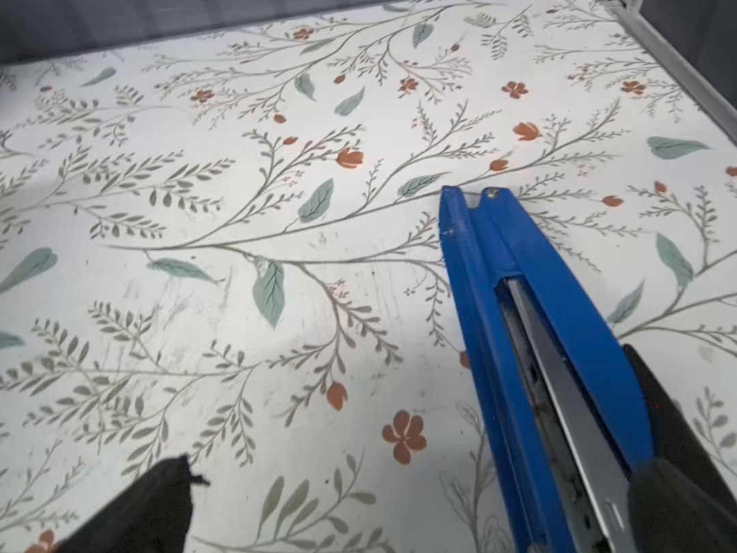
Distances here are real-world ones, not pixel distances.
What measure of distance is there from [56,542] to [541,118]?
0.29 metres

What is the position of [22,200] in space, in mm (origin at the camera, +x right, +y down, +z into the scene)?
(-196, -43, 281)

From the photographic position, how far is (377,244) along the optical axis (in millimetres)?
230

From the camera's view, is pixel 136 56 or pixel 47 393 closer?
pixel 47 393

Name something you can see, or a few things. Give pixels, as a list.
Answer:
- blue stapler (478, 306)

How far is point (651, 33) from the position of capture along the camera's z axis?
0.997ft

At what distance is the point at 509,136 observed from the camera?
0.26 m

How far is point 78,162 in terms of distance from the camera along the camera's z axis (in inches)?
11.60

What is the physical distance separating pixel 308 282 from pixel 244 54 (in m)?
0.21

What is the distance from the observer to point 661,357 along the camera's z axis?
17.8cm

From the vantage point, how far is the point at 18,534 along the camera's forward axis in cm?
17.9

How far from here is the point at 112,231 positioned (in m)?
0.26

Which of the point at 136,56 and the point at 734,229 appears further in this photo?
the point at 136,56

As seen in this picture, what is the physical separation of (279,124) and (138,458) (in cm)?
18.8

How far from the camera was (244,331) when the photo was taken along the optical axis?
21.4 cm

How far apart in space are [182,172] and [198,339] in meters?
0.11

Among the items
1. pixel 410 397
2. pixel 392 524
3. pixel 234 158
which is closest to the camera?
pixel 392 524

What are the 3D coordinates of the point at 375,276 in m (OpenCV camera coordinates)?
(0.005, -0.001, 0.220)
